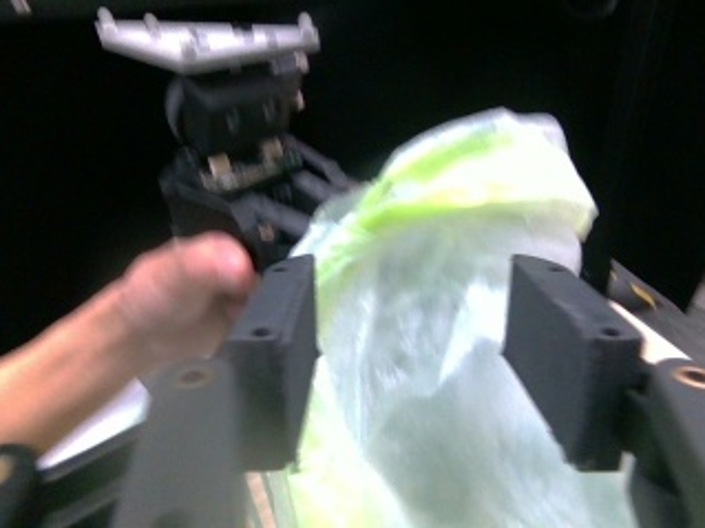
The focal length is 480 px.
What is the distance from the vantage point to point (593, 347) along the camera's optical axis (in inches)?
2.79

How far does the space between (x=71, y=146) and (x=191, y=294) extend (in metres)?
0.90

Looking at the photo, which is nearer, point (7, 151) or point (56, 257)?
point (7, 151)

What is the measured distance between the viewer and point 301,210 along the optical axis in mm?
223

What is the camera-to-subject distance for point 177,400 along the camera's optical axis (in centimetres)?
6.3

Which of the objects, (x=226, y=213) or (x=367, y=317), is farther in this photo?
(x=226, y=213)

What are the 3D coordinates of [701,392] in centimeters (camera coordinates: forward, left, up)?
(6.2, -4.7, -1.7)

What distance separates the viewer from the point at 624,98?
1365 mm

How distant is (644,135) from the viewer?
1363 millimetres

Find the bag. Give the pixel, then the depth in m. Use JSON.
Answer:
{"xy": [434, 330], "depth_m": 0.168}

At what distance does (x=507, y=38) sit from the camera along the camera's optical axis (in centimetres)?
128.8

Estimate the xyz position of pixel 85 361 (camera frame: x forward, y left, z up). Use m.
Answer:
(0.266, 0.145, -0.053)

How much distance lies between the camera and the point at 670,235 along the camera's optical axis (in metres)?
1.37

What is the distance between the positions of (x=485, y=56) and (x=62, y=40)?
0.99m

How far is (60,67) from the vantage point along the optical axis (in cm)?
87.2

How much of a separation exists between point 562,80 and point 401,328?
4.979 ft

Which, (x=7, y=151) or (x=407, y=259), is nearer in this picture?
(x=407, y=259)

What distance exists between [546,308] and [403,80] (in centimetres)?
124.2
